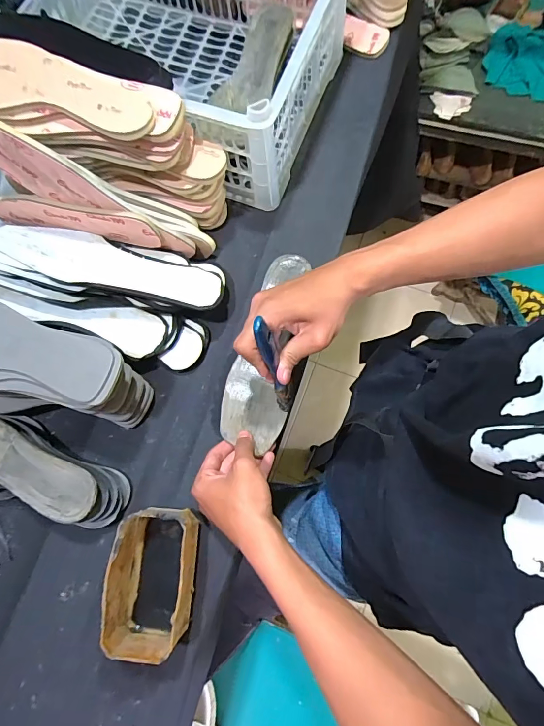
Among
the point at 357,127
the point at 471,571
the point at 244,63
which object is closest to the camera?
the point at 471,571

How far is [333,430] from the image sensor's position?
1.27 m

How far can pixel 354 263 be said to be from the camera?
372mm

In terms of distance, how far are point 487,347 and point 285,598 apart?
0.888ft

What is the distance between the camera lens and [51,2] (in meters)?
0.57

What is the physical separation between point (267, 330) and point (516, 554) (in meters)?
0.23

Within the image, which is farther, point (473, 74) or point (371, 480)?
point (473, 74)

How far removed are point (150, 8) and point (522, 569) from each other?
35.01 inches

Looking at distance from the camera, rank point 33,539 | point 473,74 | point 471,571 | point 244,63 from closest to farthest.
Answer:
1. point 471,571
2. point 33,539
3. point 244,63
4. point 473,74

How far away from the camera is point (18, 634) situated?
1.364ft

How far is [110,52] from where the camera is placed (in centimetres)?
47.8

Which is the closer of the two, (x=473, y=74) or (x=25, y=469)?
(x=25, y=469)

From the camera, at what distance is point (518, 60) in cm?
86.5

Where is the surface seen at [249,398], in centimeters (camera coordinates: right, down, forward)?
(-2.7, 4.3, 46.5)

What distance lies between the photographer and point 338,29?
549mm

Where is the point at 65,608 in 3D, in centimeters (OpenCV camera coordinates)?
(-22.5, 26.7, 41.8)

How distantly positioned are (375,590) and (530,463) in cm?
30.1

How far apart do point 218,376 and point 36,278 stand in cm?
23.6

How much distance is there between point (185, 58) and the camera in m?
0.61

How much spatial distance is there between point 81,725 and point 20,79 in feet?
2.18

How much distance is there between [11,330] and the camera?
39.7 cm

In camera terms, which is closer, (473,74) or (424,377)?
(424,377)

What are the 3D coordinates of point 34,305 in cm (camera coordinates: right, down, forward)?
(-29.4, -7.2, 47.7)
